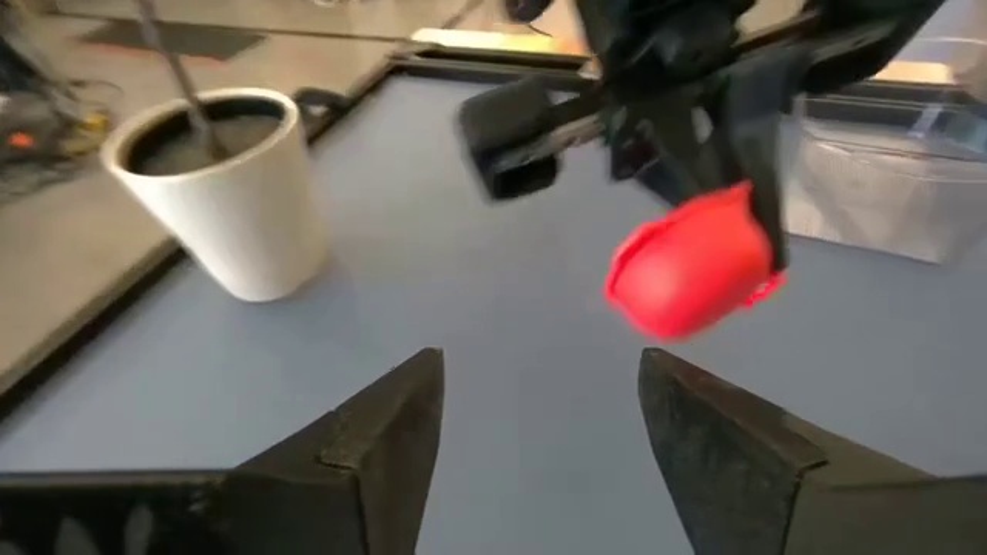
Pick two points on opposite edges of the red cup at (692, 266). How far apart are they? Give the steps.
Actual span ≈ 4.3 cm
Edge pixels: (666, 214), (718, 318)
Apparent span = √((718 - 666)² + (318 - 214)²) = 116 px
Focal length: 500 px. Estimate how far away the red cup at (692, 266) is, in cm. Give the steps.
Depth = focal length · actual span / apparent span = 500 · 4.3 / 116 = 18.5 cm
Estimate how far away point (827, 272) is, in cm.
40.7
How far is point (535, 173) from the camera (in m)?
0.239
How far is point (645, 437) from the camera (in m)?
0.319
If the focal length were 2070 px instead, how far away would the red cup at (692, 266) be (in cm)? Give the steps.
Depth = focal length · actual span / apparent span = 2070 · 4.3 / 116 = 76.7 cm
